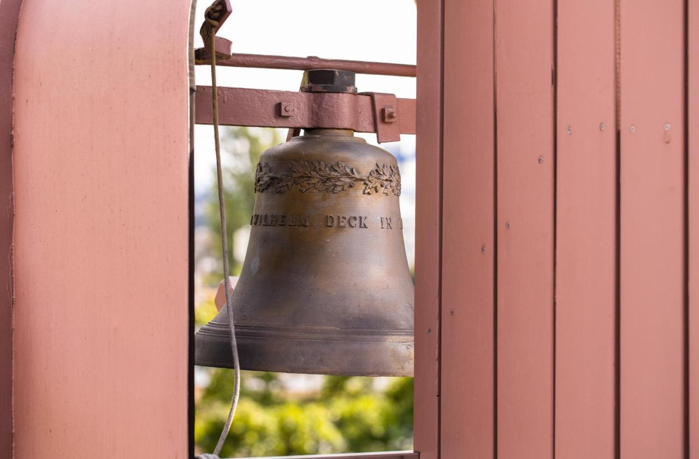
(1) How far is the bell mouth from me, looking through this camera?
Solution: 1.84 m, roughly.
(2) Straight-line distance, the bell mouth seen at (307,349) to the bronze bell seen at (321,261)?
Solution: Looks like 0.16 m.
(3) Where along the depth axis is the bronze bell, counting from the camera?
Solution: I'd say 1.94 m.
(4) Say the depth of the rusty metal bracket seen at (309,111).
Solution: About 1.96 m from the camera.
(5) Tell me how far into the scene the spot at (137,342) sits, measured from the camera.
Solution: I'd estimate 1.50 m.
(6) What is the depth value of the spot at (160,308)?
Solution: The spot at (160,308) sits about 1.49 m away.
